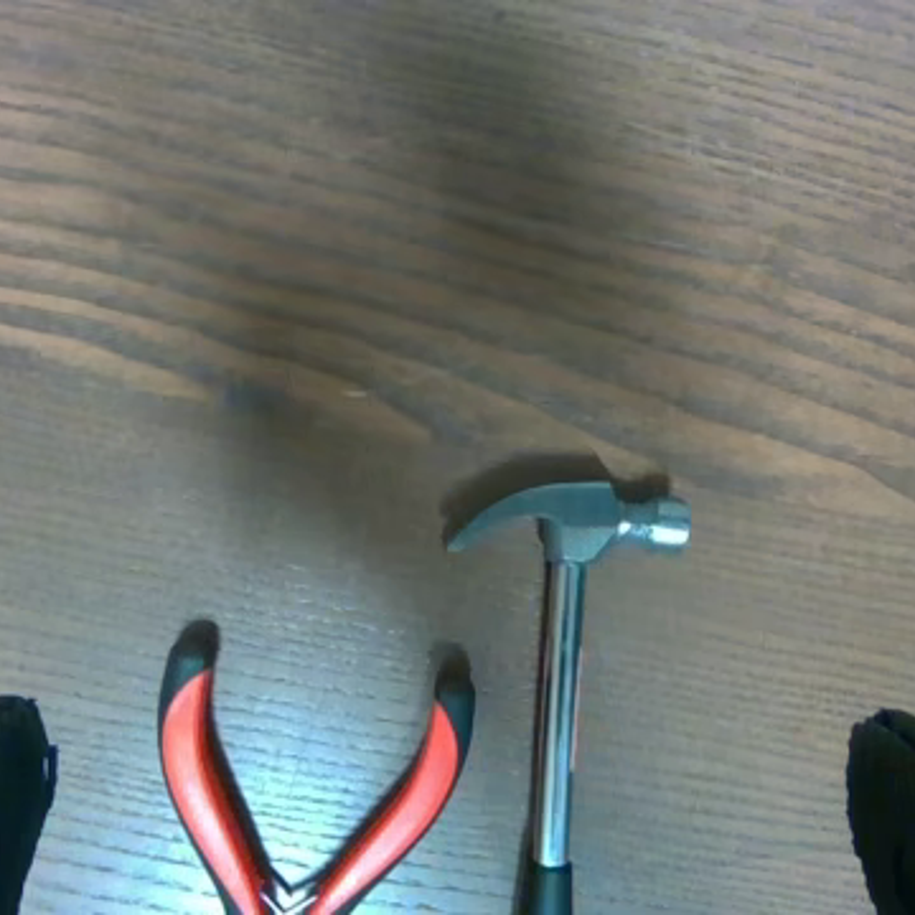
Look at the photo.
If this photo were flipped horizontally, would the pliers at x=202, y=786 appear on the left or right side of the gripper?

right

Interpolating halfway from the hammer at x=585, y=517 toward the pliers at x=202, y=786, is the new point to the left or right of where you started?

left

